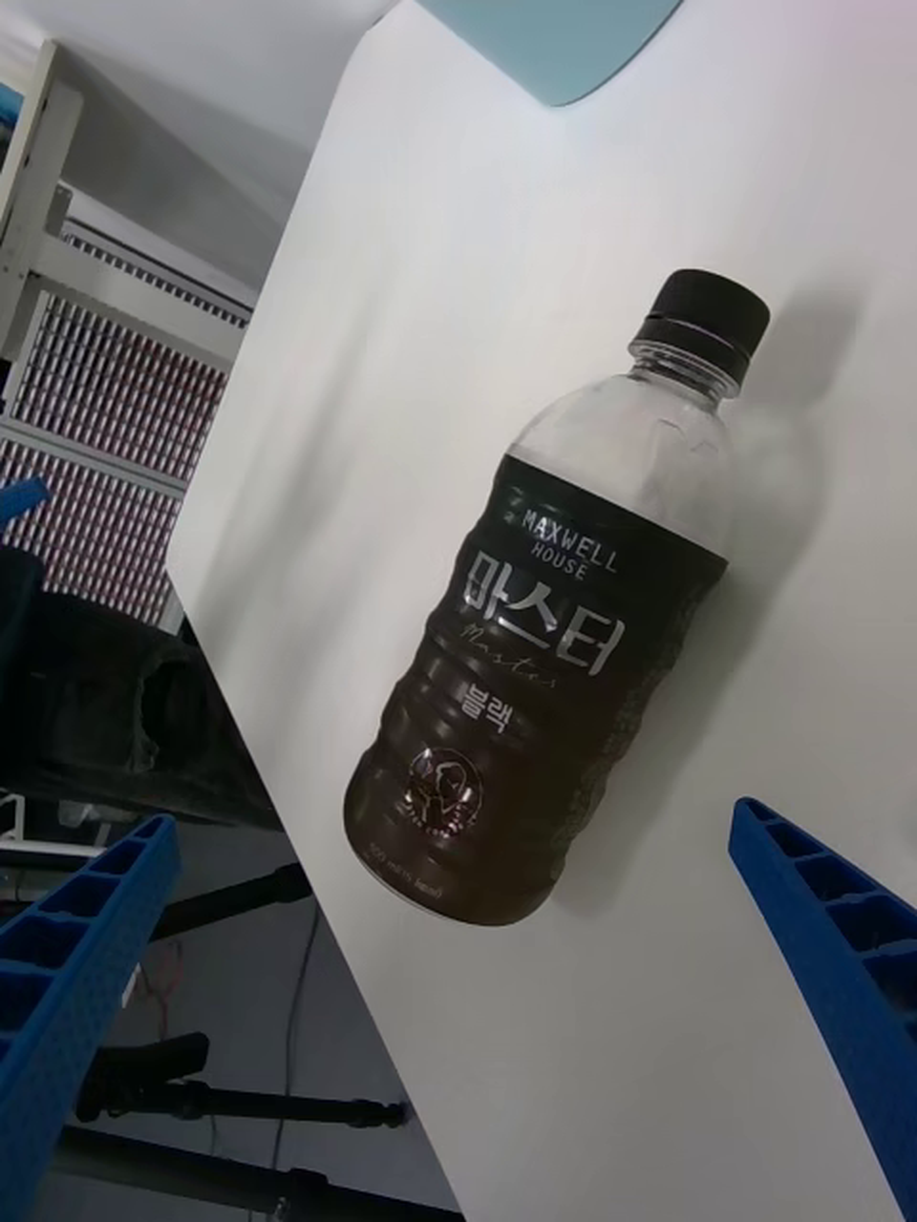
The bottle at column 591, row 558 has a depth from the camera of 18 centimetres.
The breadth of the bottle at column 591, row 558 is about 7 centimetres.
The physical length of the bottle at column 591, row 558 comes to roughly 18 centimetres.
